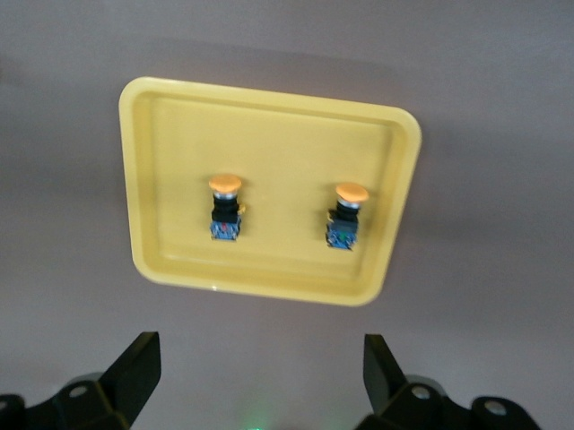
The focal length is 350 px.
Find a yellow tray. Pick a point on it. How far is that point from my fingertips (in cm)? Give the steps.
Where the fingertips would meet: pixel (266, 342), depth ≈ 16.4 cm
Yellow tray: pixel (291, 145), depth ≈ 41.7 cm
Forward = object depth − fingertip depth = 41.7 − 16.4 = 25.3 cm
Right of the fingertips ≈ 1.4 cm
Down from the fingertips ≈ -14.5 cm
Straight-line distance = √(forward² + right² + down²) = √(25.3² + 1.4² + (-14.5)²) = 29.2 cm
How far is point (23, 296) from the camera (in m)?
0.530
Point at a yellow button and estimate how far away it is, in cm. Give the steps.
Position in the image: (352, 193)
Edges: (336, 193), (368, 193)
Size in the image = 368 − 336 = 32 px
Physical size ≈ 3.8 cm
Depth = focal length × physical size ÷ size in the image = 350 × 3.8 ÷ 32 = 41.6 cm
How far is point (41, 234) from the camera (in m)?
0.483
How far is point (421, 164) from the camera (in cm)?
41.7
